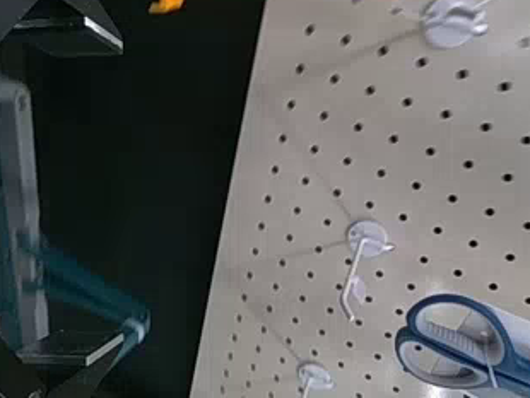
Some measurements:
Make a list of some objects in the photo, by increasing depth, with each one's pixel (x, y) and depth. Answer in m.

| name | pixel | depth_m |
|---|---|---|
| white pegboard hook | [368, 238] | 0.313 |
| white pegboard hook | [312, 376] | 0.384 |

